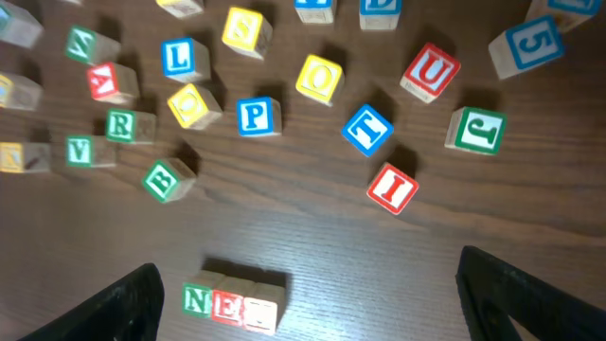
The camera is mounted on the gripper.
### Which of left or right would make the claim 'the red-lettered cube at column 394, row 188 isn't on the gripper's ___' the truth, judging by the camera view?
left

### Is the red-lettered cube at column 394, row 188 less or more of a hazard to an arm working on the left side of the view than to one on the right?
less

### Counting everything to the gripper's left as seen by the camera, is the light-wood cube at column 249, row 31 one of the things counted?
yes

